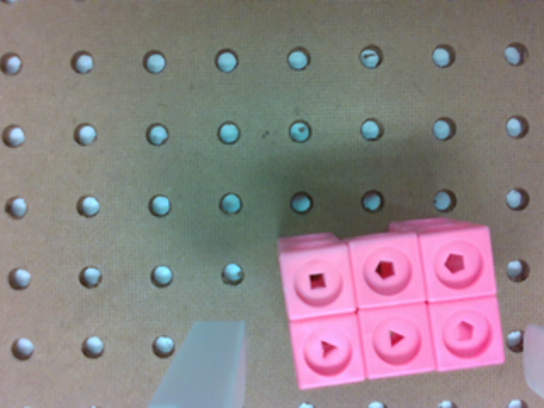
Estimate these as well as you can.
Find the real distance, not the image one, between pixel (5,233) and pixel (99,242). Report lengths in millimeters.
=> Just about 33 mm.
Find the real distance, not the image one, between pixel (101,298) and pixel (101,36). Report lengths in millimeters.
=> Just about 92 mm.
Find the real distance, not the image one, between pixel (436,260) and pixel (296,357). Report lengths in millimeters.
=> Just about 48 mm.
How much distance separates the camera from pixel (99,242), in millimeters?
=> 186 mm, roughly.
Let me know the depth of pixel (101,36). Report lengths in millimeters.
=> Estimated at 183 mm.
